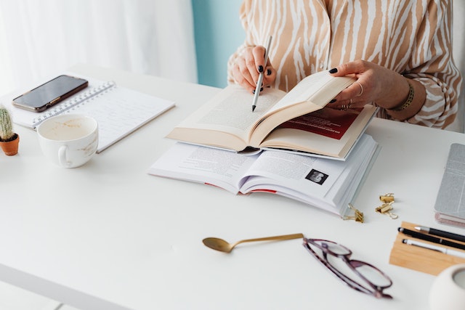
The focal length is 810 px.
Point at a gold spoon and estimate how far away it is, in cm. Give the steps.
Pixel: (229, 246)
Endpoints: (205, 245), (303, 236)
Apparent size = √((303 - 205)² + (245 - 236)²) = 98 px
Real size ≈ 12.4 cm
Depth = focal length × real size / apparent size = 810 × 12.4 / 98 = 102.5 cm
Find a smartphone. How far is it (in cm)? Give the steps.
Pixel: (50, 93)
Endpoints: (15, 106), (86, 80)
Apparent size = √((86 - 15)² + (106 - 80)²) = 76 px
Real size ≈ 12.7 cm
Depth = focal length × real size / apparent size = 810 × 12.7 / 76 = 135.4 cm
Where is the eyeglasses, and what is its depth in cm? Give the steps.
Pixel: (349, 268)
Endpoints: (304, 238), (391, 297)
Apparent size = √((391 - 304)² + (297 - 238)²) = 105 px
Real size ≈ 12.9 cm
Depth = focal length × real size / apparent size = 810 × 12.9 / 105 = 99.5 cm
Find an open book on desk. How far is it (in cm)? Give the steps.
Pixel: (272, 173)
Endpoints: (152, 165), (362, 178)
Apparent size = √((362 - 152)² + (178 - 165)²) = 210 px
Real size ≈ 29.0 cm
Depth = focal length × real size / apparent size = 810 × 29.0 / 210 = 111.9 cm
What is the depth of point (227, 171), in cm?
114.0
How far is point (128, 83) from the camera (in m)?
1.45
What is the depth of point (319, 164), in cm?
112.4
